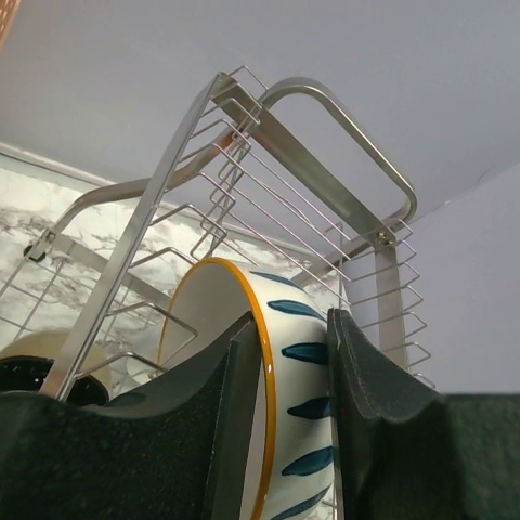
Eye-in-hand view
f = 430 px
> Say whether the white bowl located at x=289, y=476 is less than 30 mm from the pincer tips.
No.
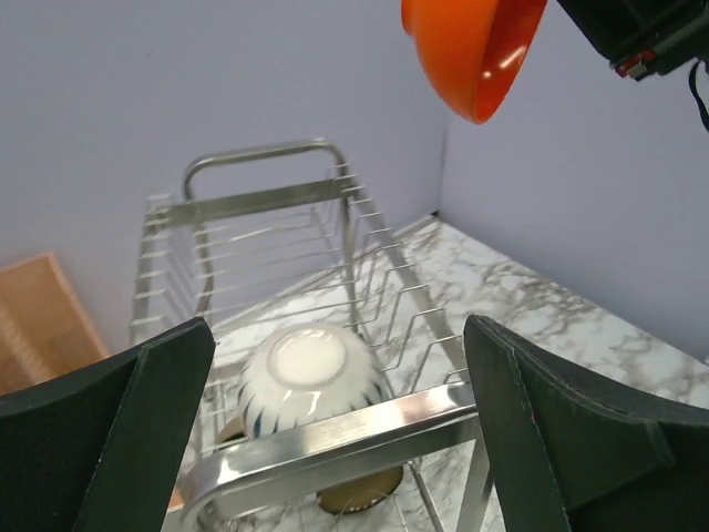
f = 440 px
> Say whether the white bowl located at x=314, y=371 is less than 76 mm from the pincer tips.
No.
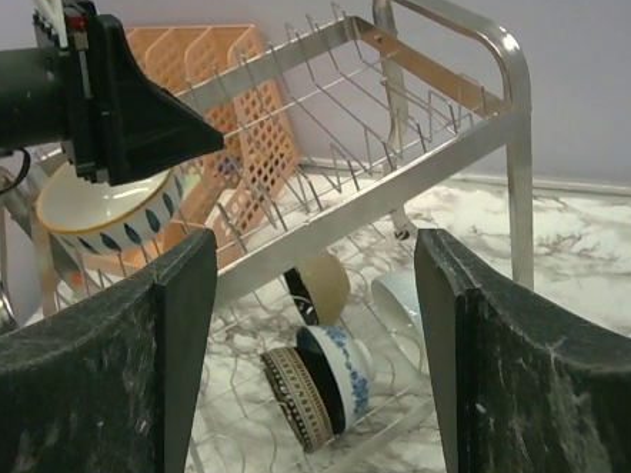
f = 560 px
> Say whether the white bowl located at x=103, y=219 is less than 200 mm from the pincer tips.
No.
